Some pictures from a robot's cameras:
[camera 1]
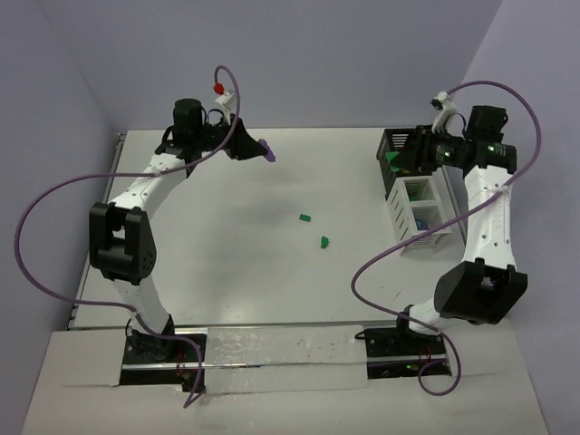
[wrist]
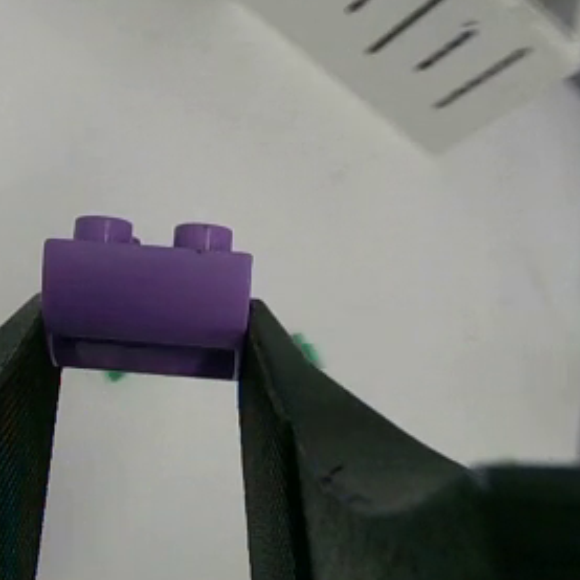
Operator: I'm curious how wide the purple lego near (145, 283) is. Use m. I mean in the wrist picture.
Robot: 0.032 m
